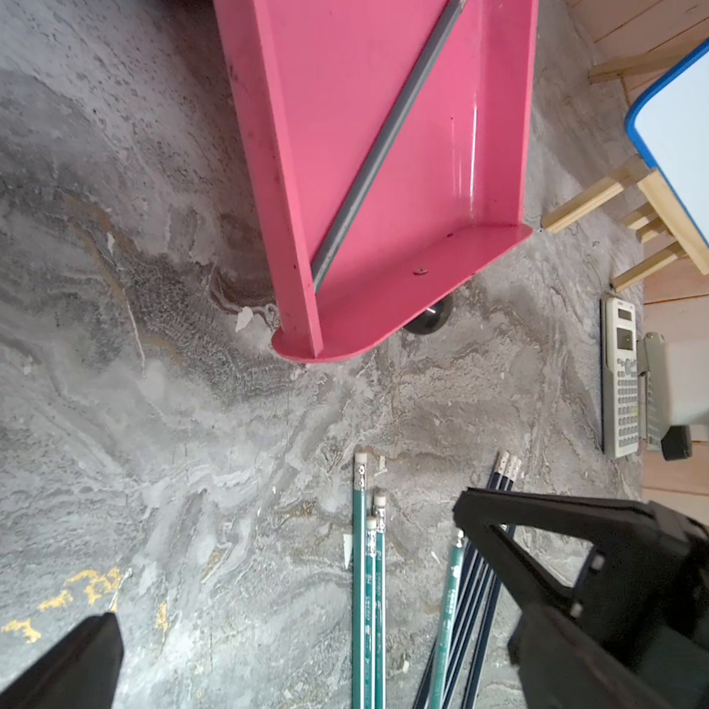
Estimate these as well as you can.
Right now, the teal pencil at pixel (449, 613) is 9 inches from the gripper tips.
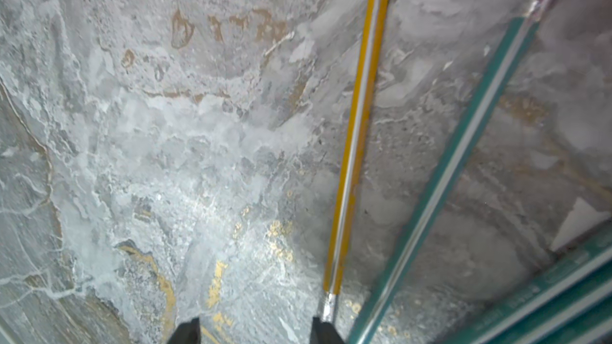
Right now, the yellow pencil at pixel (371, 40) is 4 inches from the gripper tips.
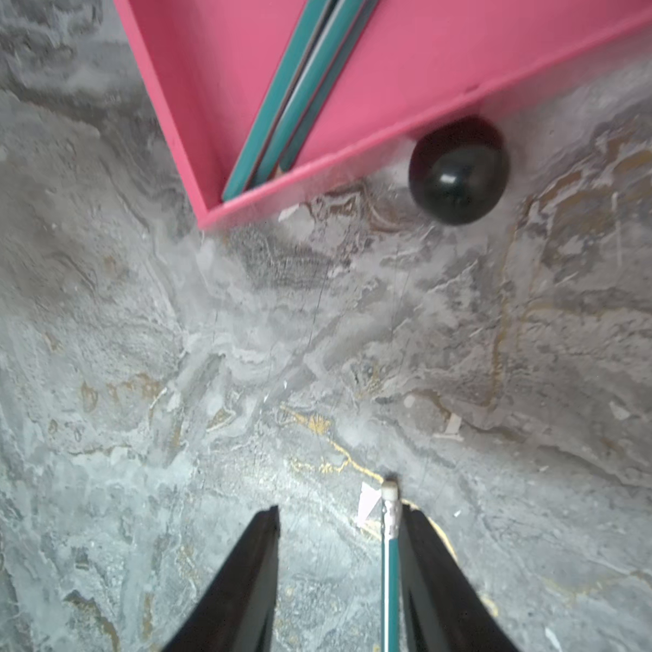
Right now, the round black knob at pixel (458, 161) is 4 inches from the gripper tips.
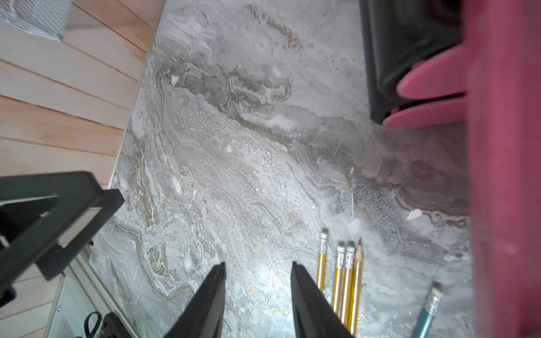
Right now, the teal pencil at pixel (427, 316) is 7 inches from the gripper tips.
